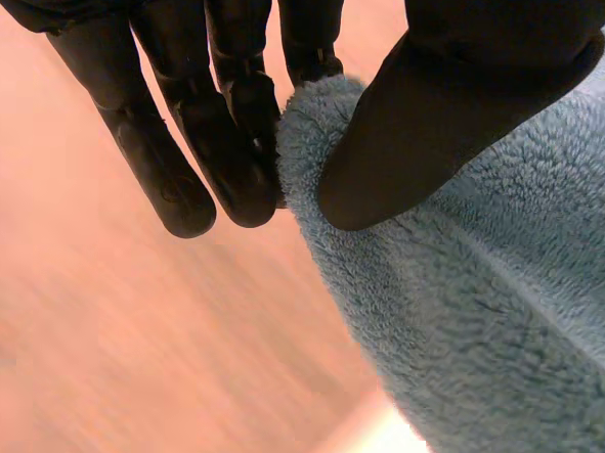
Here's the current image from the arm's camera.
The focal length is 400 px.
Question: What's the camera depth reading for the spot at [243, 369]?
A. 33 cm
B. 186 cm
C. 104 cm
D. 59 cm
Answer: D. 59 cm

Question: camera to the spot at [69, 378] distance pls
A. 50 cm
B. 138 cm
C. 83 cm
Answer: A. 50 cm

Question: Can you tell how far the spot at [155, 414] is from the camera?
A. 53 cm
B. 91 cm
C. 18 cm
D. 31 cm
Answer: A. 53 cm

